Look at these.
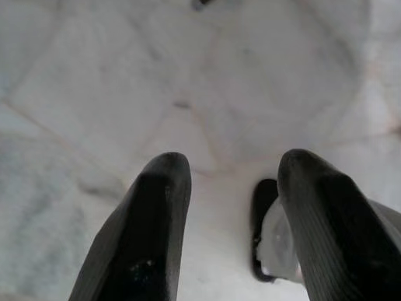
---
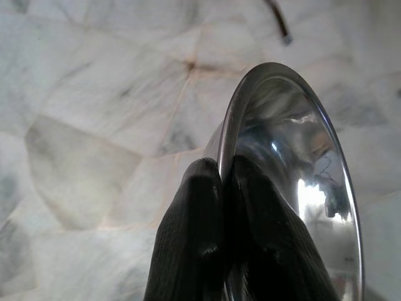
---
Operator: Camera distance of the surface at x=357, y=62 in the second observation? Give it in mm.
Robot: 792mm
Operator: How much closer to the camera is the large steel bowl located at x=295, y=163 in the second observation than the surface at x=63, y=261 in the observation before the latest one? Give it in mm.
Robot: 452mm
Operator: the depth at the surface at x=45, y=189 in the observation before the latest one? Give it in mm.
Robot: 668mm
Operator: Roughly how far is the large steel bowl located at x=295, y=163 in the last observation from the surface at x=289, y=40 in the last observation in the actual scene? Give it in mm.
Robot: 736mm
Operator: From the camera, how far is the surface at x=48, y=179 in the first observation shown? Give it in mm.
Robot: 671mm
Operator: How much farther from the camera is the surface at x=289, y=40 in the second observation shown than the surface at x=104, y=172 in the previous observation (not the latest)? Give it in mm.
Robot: 140mm
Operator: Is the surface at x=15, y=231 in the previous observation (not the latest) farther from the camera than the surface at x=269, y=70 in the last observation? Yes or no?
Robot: yes
